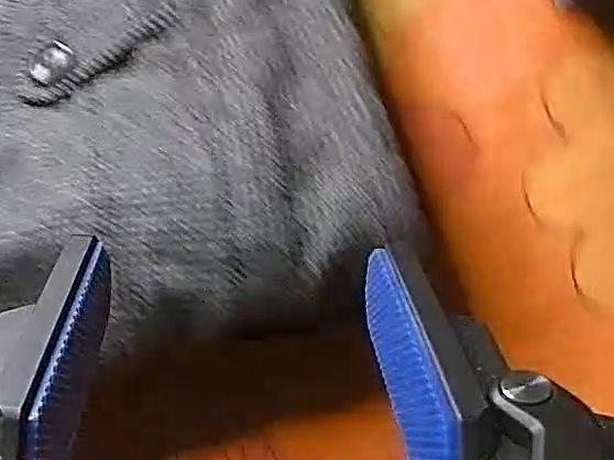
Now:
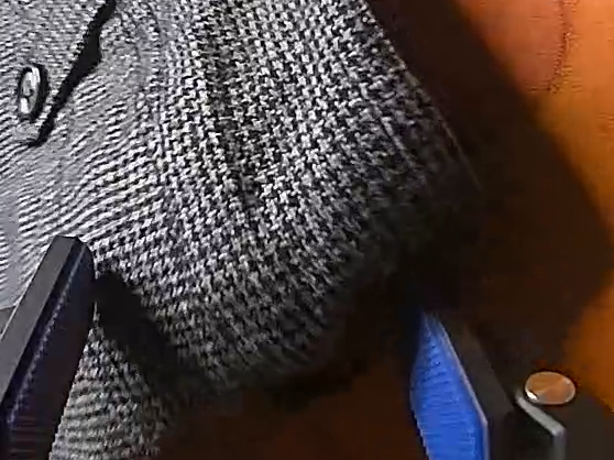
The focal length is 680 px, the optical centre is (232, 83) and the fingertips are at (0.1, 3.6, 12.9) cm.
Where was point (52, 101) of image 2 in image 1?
[73, 79]
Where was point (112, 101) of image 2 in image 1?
[143, 104]
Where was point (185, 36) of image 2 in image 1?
[238, 84]
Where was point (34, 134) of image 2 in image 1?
[44, 98]
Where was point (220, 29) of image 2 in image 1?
[270, 92]
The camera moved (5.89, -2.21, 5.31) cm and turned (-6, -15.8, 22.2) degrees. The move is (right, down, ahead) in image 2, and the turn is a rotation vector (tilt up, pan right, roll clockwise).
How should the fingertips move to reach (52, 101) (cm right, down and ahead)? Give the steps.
Same point in image 1: (73, 79)
Lens distortion: small
Corrected for the turn = (73, 79) rotated by (6, 15.8, -22.2) degrees = (255, 33)
Disparity in x = 255 - 52 = 203 px
Pixels from centre = 255 - 232 = 23 px
Depth = (focal length * move right - pixels from centre * move ahead) / disparity = (680 * 5.89 - 23 * 5.31) / 203 = (4005.2 - 122.13) / 203 = 3883.07 / 203 = 19.1 cm
Right of the camera = (x - centre x) * depth / focal length = (52 - 232) * 19.1 / 680 = -5.1 cm
Down from the camera = (y - centre y) * depth / focal length = (101 - 83) * 19.1 / 680 = 0.5 cm
Offset = (right, down, depth) - fingertips = (-5.1, 0.5, 19.1) - (0.1, 3.6, 12.9) = (-5.2, -3.1, 6.2) cm
Between the fingers? no
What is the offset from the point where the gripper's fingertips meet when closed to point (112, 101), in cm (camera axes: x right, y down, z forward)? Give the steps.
Same point in image 1: (143, 104)
Lens distortion: small
Corrected for the turn = (143, 104) rotated by (6, 15.8, -22.2) degrees = (328, 30)
Disparity in x = 328 - 112 = 216 px
Pixels from centre = 328 - 232 = 96 px
Depth = (focal length * move right - pixels from centre * move ahead) / disparity = (680 * 5.89 - 96 * 5.31) / 216 = (4005.2 - 509.76) / 216 = 3495.44 / 216 = 16.2 cm
Right of the camera = (x - centre x) * depth / focal length = (112 - 232) * 16.2 / 680 = -2.9 cm
Down from the camera = (y - centre y) * depth / focal length = (101 - 83) * 16.2 / 680 = 0.4 cm
Offset = (right, down, depth) - fingertips = (-2.9, 0.4, 16.2) - (0.1, 3.6, 12.9) = (-3.0, -3.2, 3.3) cm
Between the fingers? no
